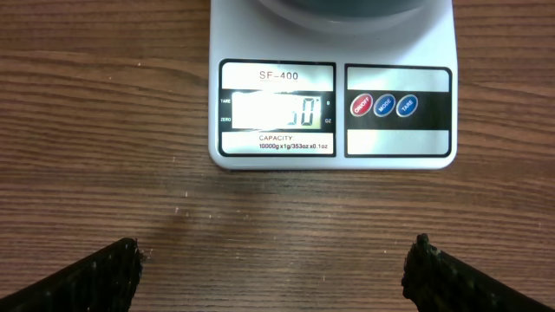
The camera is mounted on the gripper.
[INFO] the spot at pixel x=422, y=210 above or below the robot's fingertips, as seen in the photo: above
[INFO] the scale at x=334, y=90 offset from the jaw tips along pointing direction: 96 mm
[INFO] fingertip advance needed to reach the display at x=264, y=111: 87 mm
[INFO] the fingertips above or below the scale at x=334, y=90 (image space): below
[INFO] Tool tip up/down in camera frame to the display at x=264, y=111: up
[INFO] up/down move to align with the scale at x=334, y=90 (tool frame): 34 mm up
